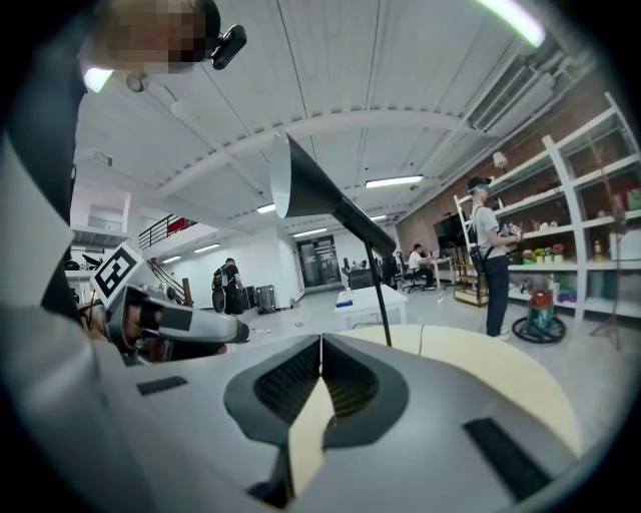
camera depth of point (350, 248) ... 490.9 centimeters
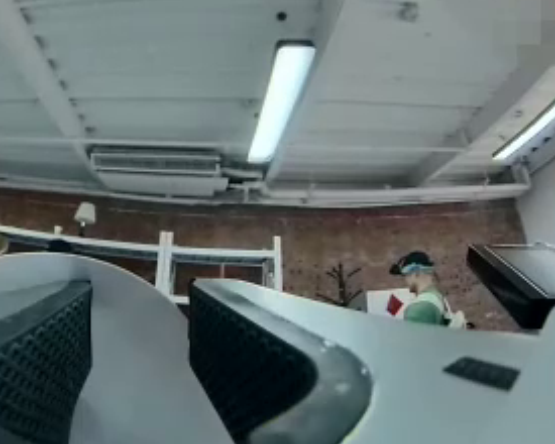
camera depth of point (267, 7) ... 149.1 centimeters
